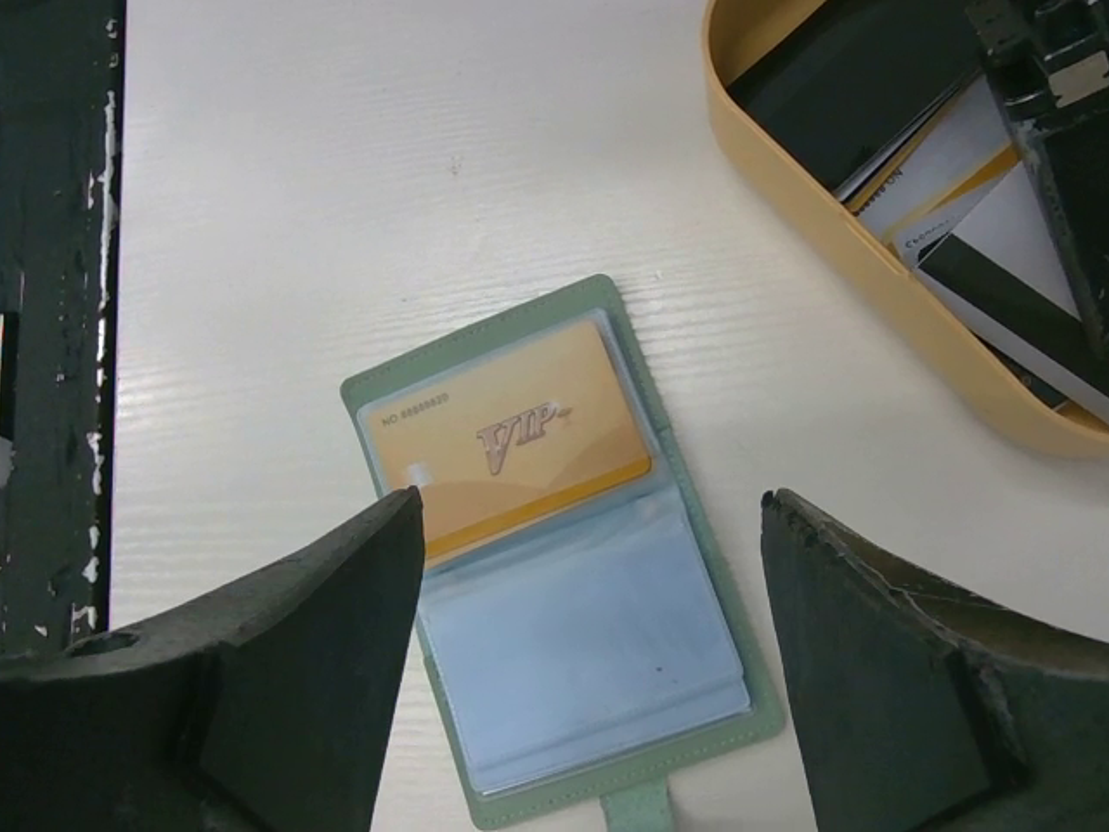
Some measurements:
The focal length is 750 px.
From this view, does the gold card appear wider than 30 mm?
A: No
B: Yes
B
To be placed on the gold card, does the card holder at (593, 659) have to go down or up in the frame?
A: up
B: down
A
